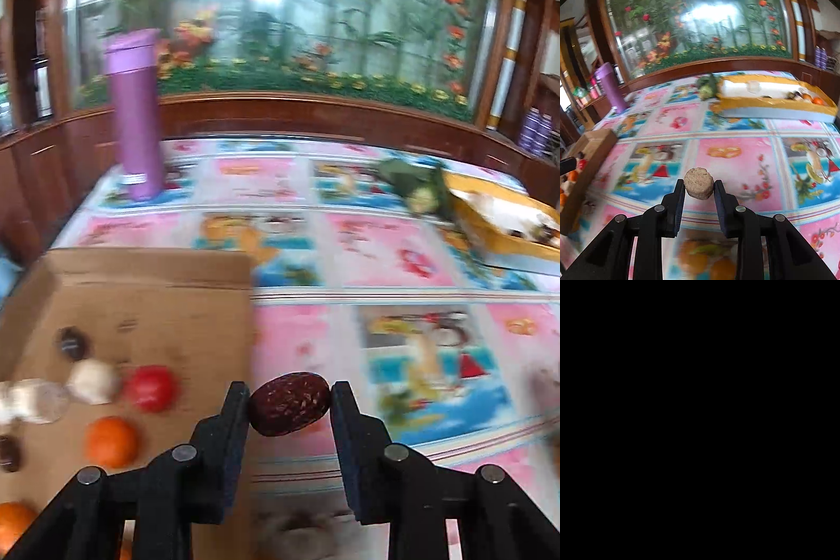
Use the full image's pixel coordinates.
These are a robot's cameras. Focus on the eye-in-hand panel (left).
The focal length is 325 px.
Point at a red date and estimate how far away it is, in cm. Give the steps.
Location: (288, 408)
Edges: (279, 376), (299, 431)
Span in the image = sqrt((299 - 279)^2 + (431 - 376)^2) = 59 px
Real span ≈ 2.1 cm
Distance = focal length * real span / span in the image = 325 * 2.1 / 59 = 11.6 cm
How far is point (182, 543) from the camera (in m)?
0.05
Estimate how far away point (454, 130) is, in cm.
112.5
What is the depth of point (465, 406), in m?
0.21
